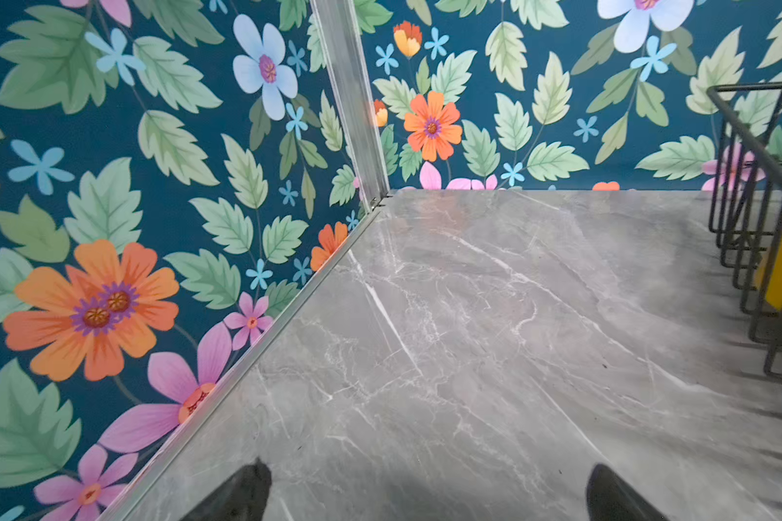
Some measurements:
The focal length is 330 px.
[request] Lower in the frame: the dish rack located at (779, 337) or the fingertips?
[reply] the fingertips
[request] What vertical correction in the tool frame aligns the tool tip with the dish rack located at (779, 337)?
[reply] down by 0.020 meters
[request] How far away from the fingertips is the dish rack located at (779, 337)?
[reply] about 0.238 meters
